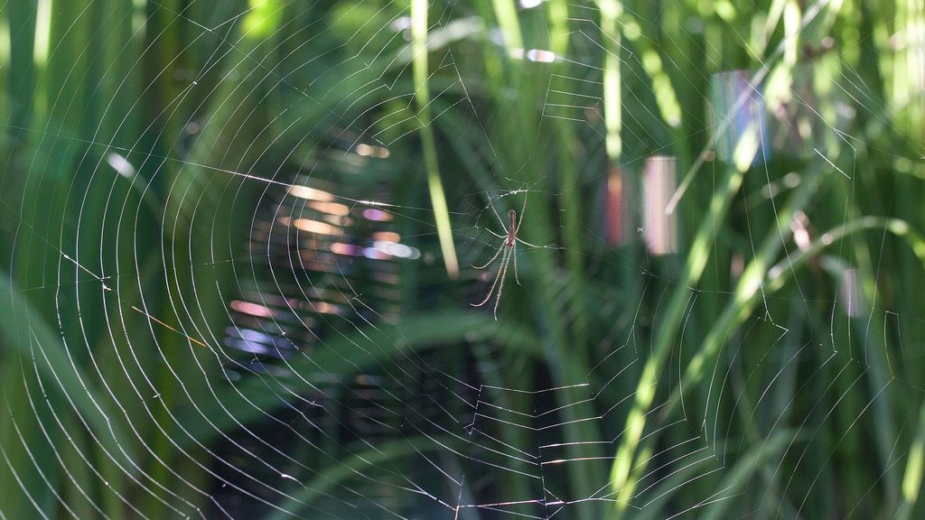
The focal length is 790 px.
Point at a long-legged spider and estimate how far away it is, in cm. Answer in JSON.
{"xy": [505, 255], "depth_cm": 13.1}
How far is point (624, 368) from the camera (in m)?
0.117
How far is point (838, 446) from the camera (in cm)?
11.5
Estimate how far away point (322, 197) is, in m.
0.118
